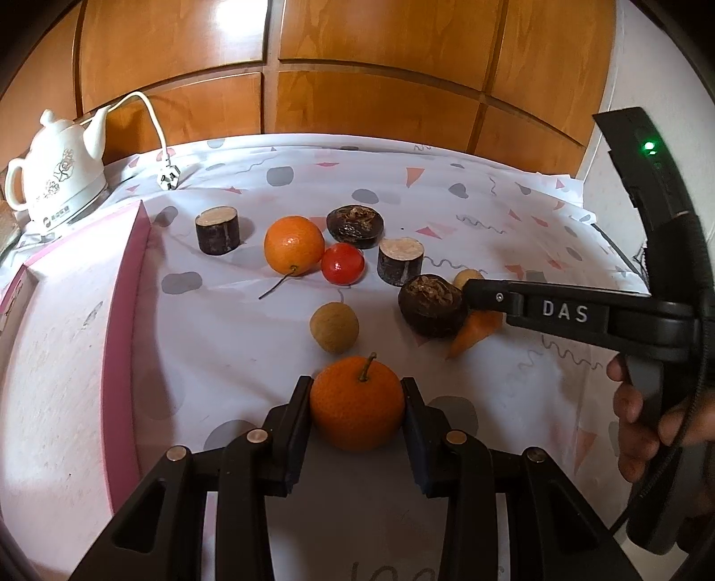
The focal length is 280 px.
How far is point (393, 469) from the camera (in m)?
0.105
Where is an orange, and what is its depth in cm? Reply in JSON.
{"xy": [356, 396], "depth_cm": 9.4}
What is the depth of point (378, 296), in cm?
18.0
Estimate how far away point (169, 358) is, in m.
0.123
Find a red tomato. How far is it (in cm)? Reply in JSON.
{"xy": [343, 263], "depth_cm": 17.4}
